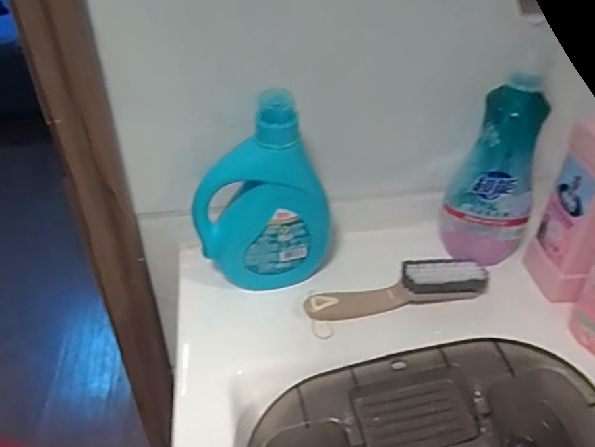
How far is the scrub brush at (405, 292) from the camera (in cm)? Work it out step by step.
Opposite edges: (302, 305), (489, 273)
Actual size across the line of sight: about 21.9 cm
Apparent size = sqrt((489 - 302)^2 + (305 - 273)^2) = 190 px
Focal length: about 540 px
Distance = focal length * actual size / apparent size = 540 * 21.9 / 190 = 62.2 cm
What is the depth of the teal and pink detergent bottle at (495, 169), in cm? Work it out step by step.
Opposite edges: (520, 73), (473, 260)
Actual size across the line of sight: about 22.2 cm
Apparent size = sqrt((520 - 473)^2 + (260 - 73)^2) = 193 px
Distance = focal length * actual size / apparent size = 540 * 22.2 / 193 = 62.1 cm
